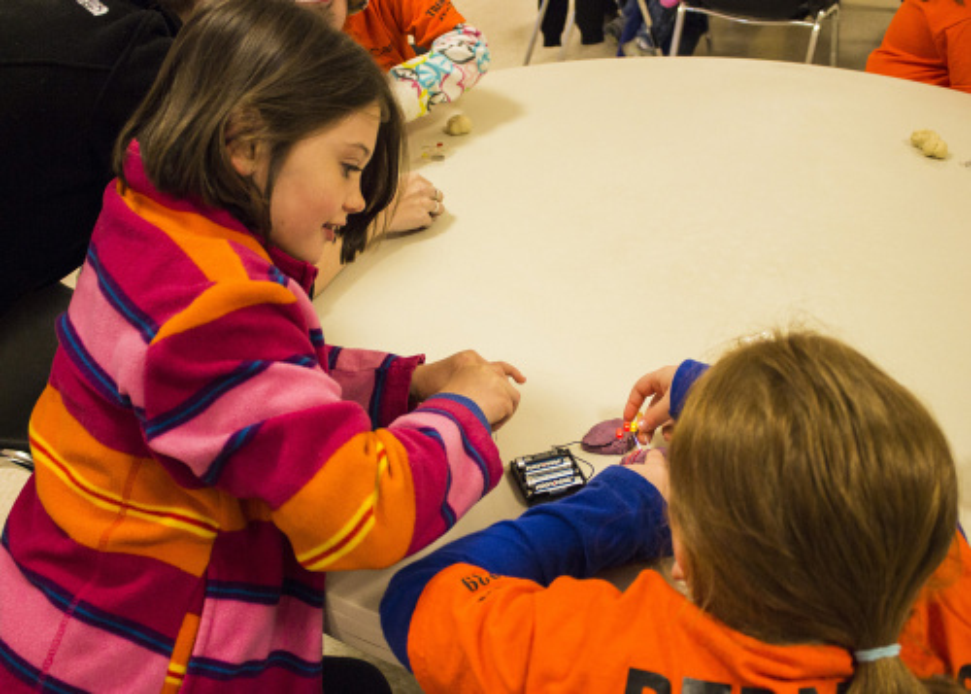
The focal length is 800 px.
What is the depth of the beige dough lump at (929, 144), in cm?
124.4
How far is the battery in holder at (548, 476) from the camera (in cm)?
77.8
